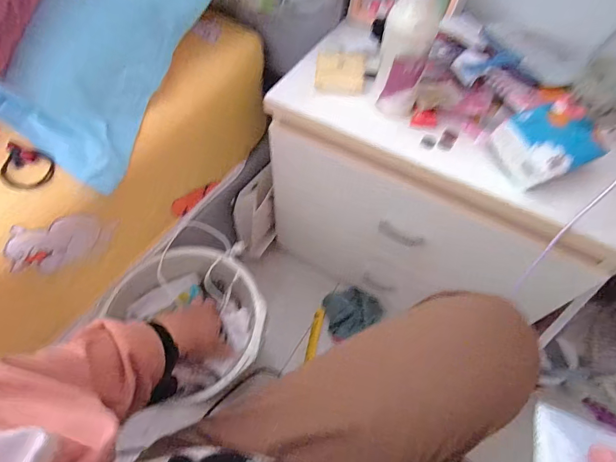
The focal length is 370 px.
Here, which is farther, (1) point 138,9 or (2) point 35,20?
(1) point 138,9

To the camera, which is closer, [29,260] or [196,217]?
[29,260]

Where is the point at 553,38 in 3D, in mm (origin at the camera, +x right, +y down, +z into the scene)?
(432, -338, 647)

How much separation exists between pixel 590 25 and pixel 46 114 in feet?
2.73

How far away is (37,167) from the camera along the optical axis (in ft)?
1.47

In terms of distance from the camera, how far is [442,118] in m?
0.51

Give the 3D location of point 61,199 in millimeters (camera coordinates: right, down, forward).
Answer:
(-293, -37, 437)

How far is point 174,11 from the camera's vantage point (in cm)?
49.4

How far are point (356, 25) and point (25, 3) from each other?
1.584 ft

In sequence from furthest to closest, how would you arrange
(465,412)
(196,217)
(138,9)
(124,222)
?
1. (196,217)
2. (124,222)
3. (138,9)
4. (465,412)

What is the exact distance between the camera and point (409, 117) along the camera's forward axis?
518 millimetres

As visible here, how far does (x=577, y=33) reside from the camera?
62.5 cm

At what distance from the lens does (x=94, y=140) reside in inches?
18.16

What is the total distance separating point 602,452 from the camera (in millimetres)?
264

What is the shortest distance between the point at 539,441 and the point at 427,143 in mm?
349

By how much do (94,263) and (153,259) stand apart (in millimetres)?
104

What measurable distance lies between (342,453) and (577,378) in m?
0.71

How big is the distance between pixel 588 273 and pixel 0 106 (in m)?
0.80

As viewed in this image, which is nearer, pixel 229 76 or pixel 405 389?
pixel 405 389

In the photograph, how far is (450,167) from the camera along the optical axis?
553mm

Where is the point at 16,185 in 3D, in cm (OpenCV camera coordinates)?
(-34.5, -5.3, 43.5)

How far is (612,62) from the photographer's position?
554 mm

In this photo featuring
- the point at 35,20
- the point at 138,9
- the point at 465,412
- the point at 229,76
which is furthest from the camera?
the point at 229,76
